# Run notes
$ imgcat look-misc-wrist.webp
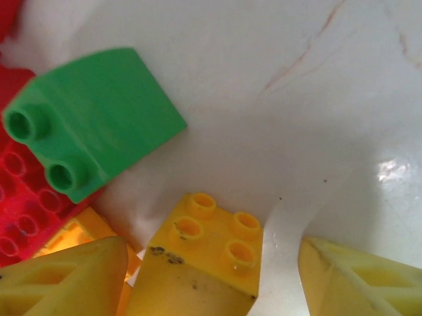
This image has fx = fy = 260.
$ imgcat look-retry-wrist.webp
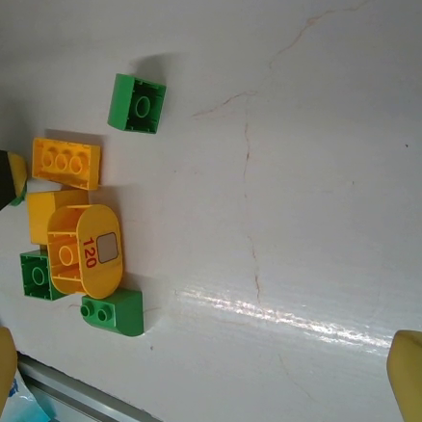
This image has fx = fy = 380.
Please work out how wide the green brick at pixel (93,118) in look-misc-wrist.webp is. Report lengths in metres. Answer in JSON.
{"estimate_m": 0.041}
